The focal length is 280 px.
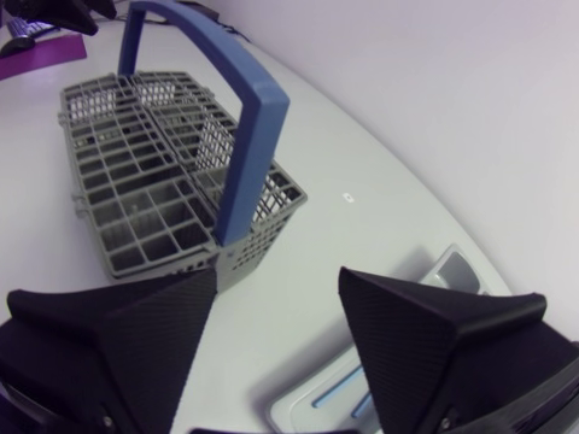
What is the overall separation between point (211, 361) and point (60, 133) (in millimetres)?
370

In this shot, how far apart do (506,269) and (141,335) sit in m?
0.709

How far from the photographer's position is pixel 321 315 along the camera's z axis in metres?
0.283

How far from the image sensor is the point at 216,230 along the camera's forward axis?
0.151 meters

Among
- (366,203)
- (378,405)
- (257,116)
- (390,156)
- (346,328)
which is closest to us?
(378,405)

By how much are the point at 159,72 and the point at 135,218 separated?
0.658 feet

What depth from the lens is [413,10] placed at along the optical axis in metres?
0.446

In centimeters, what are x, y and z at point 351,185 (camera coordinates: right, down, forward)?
(10.7, -5.4, 46.0)

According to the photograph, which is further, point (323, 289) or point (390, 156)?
point (390, 156)

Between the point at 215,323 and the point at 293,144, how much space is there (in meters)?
0.338

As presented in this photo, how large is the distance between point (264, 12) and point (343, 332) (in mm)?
933

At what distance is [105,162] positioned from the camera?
0.506 feet

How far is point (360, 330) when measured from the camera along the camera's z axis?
0.095 m

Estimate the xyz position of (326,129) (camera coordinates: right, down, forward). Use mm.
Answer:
(79, -185, 558)

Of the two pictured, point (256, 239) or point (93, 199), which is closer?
point (93, 199)

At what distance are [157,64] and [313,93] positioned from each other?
0.402 metres

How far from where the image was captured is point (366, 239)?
15.19 inches

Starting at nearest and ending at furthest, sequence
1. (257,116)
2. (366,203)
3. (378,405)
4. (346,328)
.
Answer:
1. (378,405)
2. (257,116)
3. (346,328)
4. (366,203)

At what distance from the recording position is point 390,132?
61.5cm

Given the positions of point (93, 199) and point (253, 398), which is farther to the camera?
point (253, 398)

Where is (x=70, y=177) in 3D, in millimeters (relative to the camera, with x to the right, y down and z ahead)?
(-267, -44, 254)

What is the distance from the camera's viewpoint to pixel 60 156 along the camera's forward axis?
0.263m

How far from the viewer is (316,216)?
37.7 cm
